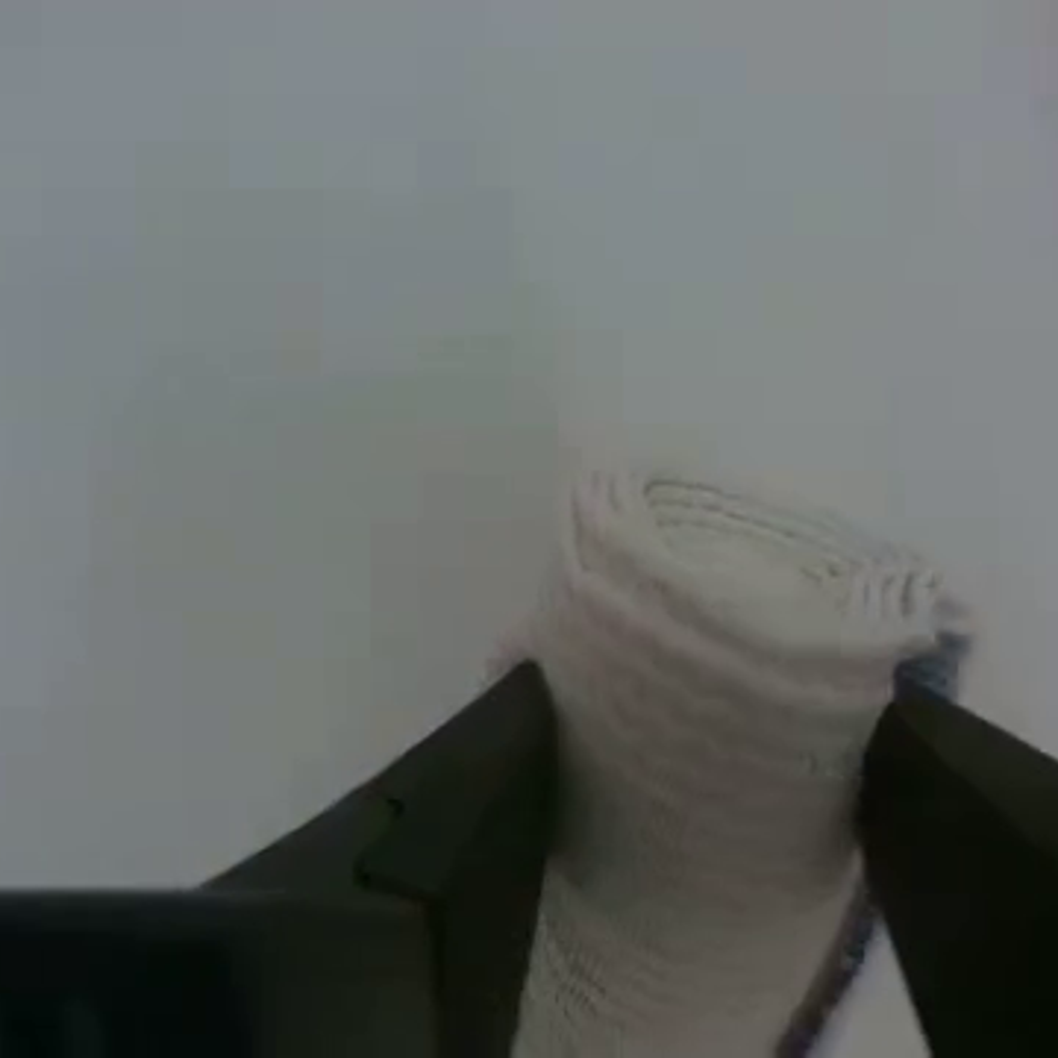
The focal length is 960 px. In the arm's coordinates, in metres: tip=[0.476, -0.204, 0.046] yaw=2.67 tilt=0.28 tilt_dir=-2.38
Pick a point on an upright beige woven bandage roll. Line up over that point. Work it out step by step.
Upright beige woven bandage roll: pixel (712, 733)
Spot straight below the gripper: (699, 697)
Gap right in the picture ≈ -0.002 m
Gap up in the picture ≈ 0.001 m
Picture right, in the arm's axes = (cos(yaw), sin(yaw)) = (cos(2.67), sin(2.67)) = (-0.891, 0.454)
Picture up, in the arm's axes = (-sin(yaw), cos(yaw)) = (-0.454, -0.891)
Move = gap right × picture right + gap up × picture up = -0.002 × (-0.891, 0.454) + 0.001 × (-0.454, -0.891) = (0.001, -0.002) m
Goal = tip + move = (0.476, -0.204) + (0.001, -0.002) = (0.477, -0.206) m
Length of the move = √(0.001² + (-0.002)²) = 0.002 m
Lined up before moving (within 0.02 m)? 0.002 < 0.02, so yes
